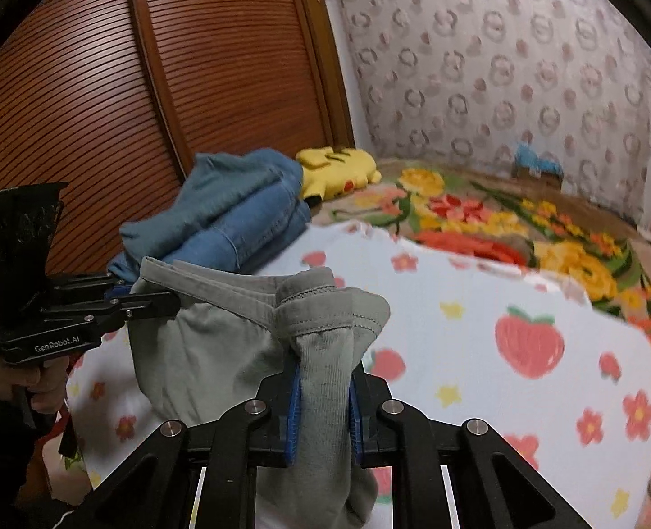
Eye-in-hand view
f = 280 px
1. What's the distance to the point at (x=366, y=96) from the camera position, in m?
1.899 meters
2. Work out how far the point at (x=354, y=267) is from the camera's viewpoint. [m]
0.333 meters
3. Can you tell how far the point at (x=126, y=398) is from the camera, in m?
0.229 meters
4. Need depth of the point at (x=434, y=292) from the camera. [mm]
277 millimeters
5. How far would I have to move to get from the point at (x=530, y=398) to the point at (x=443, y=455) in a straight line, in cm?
17.5 centimeters
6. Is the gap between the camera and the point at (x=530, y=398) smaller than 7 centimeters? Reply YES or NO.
NO
